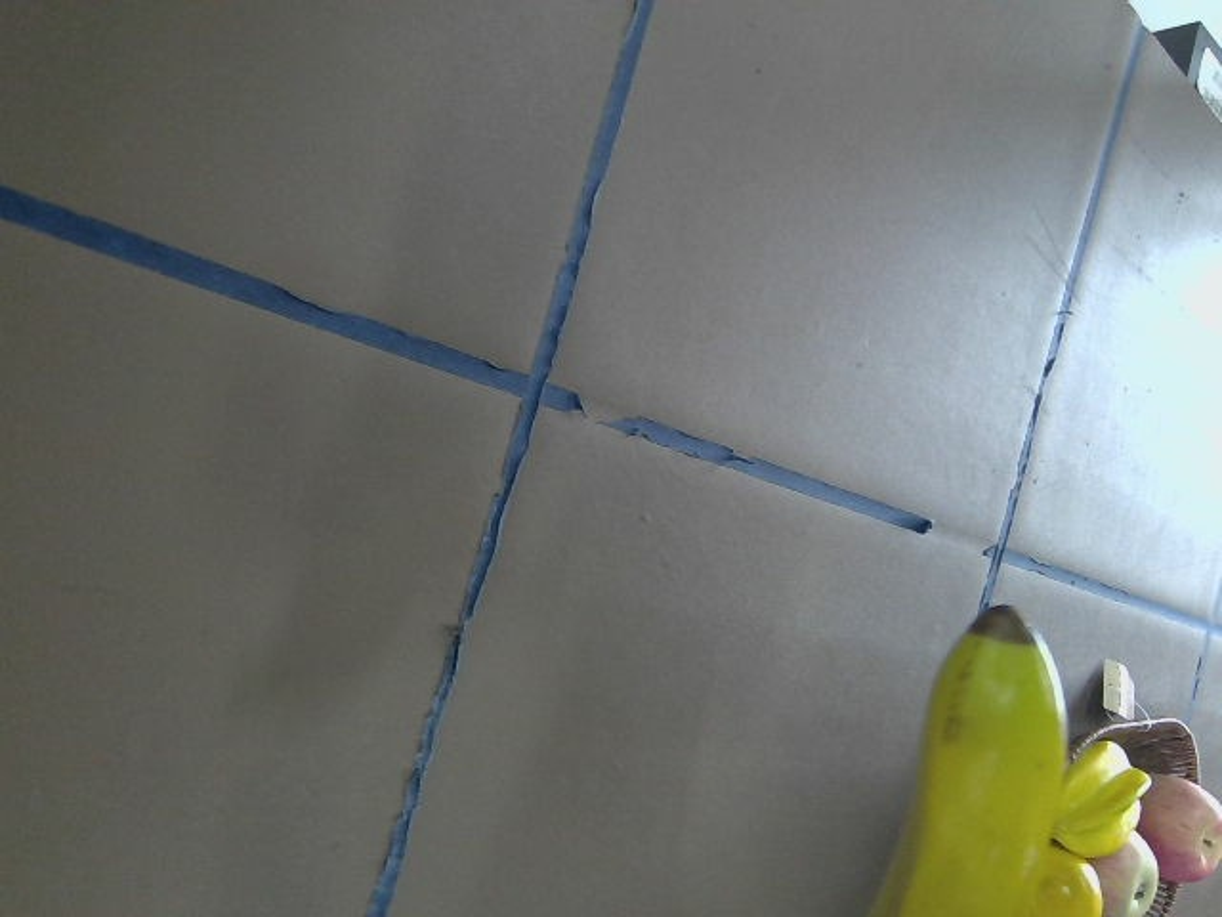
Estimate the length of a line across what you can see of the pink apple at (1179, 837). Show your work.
True size ≈ 8.1 cm
Edge pixels: (1179, 778), (1179, 881)
Apparent size = 881 - 778 = 103 px
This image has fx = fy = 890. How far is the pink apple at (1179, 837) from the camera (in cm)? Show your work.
Depth = focal length * true size / apparent size = 890 * 8.1 / 103 = 70.0 cm
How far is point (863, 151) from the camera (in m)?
0.491
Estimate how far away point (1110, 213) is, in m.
0.652
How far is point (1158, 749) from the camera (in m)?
0.757
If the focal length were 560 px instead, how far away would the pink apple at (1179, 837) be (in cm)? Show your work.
Depth = focal length * true size / apparent size = 560 * 8.1 / 103 = 44.0 cm
